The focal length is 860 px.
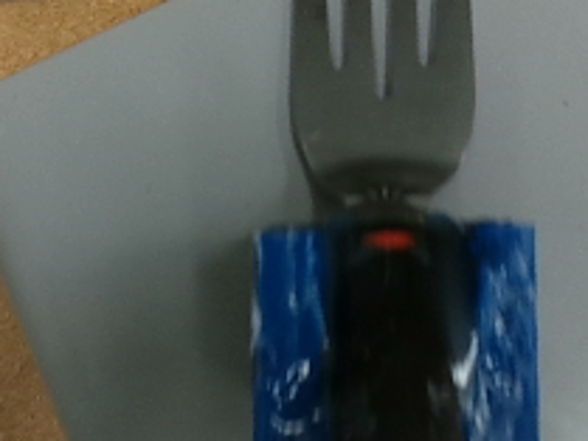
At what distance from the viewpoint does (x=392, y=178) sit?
193 millimetres

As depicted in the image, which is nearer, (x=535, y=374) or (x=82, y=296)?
(x=535, y=374)

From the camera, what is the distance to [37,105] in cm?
21.2

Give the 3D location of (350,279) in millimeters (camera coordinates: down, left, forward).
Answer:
(11, -10, 153)

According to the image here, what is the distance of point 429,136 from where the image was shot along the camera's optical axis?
7.77 inches

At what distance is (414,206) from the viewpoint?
179 millimetres

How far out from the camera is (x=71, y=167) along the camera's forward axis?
20.7cm

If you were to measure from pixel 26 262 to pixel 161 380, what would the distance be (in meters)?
0.04

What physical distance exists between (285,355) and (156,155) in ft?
0.26

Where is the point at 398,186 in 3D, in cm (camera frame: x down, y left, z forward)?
(-0.8, -2.3, 19.2)

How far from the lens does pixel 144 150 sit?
8.15 inches

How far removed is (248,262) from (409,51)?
63 mm

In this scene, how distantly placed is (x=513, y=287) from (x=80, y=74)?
0.402ft

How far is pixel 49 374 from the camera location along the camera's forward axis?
19.7cm

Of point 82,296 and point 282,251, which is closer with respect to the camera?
point 282,251

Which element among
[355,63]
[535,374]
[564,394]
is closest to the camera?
[535,374]

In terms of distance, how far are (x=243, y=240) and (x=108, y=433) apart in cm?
5.3

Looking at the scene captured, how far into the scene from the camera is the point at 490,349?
143 millimetres

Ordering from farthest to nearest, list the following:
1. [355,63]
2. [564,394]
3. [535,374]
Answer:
1. [355,63]
2. [564,394]
3. [535,374]

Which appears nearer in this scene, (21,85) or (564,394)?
(564,394)

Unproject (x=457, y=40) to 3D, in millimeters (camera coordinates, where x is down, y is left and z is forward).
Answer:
(-43, -39, 207)

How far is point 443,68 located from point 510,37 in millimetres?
19

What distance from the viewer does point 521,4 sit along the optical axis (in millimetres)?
211
